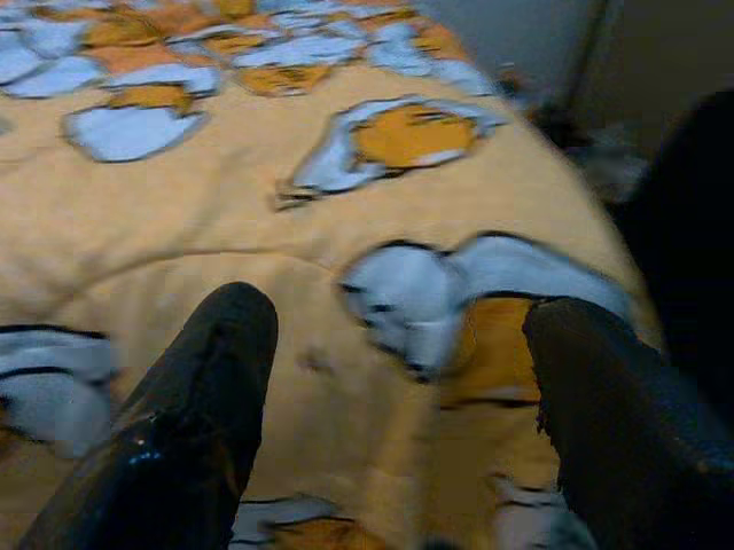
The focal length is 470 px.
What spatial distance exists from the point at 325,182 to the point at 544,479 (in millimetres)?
356

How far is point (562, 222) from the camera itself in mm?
394

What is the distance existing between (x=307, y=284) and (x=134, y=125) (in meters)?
0.27

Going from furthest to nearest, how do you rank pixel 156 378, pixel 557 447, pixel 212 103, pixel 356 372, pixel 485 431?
pixel 212 103
pixel 485 431
pixel 356 372
pixel 557 447
pixel 156 378

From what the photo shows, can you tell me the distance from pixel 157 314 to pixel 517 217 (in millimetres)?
288

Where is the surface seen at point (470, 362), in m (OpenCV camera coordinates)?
(0.083, 0.072, 0.373)

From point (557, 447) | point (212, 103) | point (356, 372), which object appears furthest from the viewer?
point (212, 103)

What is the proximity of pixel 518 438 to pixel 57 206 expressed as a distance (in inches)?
17.04

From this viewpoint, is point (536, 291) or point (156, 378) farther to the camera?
point (536, 291)

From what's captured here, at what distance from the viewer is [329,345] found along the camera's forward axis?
34.7 centimetres

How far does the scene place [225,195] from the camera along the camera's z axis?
0.38m

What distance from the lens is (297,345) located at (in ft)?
1.13

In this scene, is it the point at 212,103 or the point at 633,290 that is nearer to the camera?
the point at 633,290

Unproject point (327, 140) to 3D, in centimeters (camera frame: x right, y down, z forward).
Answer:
(-3.7, -12.3, 43.5)

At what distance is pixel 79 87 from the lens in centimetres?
52.0

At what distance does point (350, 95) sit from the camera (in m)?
0.52

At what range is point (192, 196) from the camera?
14.64 inches

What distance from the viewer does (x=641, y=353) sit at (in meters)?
0.07

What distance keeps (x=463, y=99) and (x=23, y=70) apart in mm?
517

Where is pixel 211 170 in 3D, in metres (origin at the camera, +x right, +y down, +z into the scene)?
(-0.133, -0.088, 0.399)

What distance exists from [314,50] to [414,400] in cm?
52.9

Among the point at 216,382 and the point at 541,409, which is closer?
the point at 216,382

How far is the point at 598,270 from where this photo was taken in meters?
0.39
